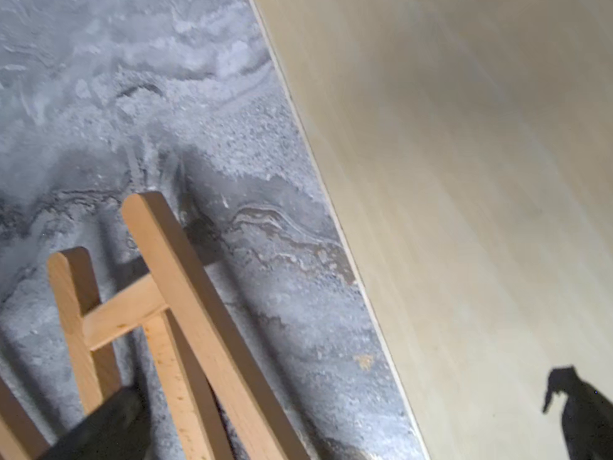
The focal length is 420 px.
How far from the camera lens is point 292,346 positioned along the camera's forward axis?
0.738 ft

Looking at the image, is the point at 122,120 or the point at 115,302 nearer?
the point at 115,302

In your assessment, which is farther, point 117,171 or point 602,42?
point 117,171

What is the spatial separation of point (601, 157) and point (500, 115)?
41 mm

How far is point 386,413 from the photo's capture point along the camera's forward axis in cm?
20.3

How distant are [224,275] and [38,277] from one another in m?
0.158

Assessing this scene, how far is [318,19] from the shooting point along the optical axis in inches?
7.92

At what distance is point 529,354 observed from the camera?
0.169m

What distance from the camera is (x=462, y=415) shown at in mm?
185

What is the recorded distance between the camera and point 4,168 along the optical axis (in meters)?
0.333

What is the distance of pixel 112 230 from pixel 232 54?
13.0 cm

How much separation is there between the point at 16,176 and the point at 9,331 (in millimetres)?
103

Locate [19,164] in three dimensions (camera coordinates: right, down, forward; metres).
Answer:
(-0.201, -0.046, 0.325)

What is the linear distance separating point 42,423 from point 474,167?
1.064ft

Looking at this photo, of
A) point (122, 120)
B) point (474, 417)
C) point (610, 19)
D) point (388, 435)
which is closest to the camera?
point (610, 19)

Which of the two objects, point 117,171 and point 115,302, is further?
point 117,171

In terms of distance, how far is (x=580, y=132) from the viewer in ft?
0.495

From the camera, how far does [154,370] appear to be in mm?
275

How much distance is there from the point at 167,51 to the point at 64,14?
0.322ft

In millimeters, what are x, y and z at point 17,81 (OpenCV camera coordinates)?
(-205, -102, 321)

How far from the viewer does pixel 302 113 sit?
8.28 inches

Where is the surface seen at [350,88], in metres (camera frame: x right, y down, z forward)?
(0.022, -0.065, 0.196)

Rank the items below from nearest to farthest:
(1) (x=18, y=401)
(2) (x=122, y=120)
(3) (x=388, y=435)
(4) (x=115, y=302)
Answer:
(3) (x=388, y=435) → (4) (x=115, y=302) → (2) (x=122, y=120) → (1) (x=18, y=401)
